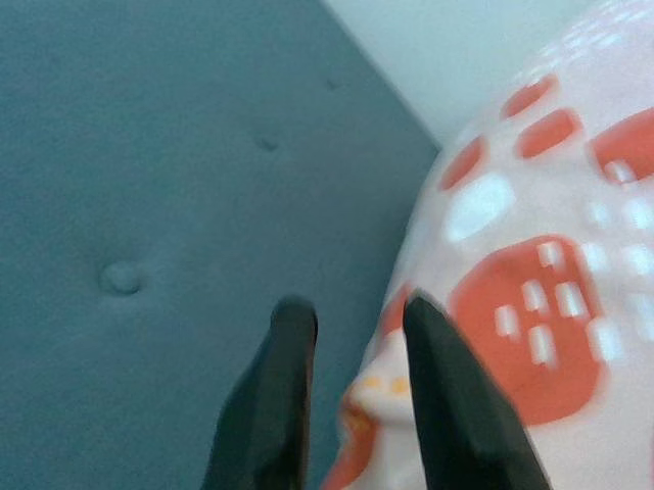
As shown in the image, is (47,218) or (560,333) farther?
(47,218)

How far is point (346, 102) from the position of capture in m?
0.518

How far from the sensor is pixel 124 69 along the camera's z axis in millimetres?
310

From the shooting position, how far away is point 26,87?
0.253 m

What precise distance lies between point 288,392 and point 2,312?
0.194 m

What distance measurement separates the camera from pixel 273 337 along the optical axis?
0.280 feet

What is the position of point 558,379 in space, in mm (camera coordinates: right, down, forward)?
(74, 44, 137)

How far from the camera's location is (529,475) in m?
0.060

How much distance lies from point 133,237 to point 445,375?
0.231m

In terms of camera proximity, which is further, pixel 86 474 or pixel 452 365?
pixel 86 474

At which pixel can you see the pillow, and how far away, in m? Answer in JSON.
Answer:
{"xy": [372, 407], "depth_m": 0.178}

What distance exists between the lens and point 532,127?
0.264m

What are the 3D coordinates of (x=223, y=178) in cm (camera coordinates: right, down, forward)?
(-8.5, -5.2, 32.4)

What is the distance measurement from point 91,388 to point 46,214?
9.8 centimetres

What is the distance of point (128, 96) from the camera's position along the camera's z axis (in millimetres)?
300

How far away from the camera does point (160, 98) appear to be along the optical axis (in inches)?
12.60

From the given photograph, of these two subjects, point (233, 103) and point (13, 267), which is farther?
point (233, 103)

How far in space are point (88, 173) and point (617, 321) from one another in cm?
27.9
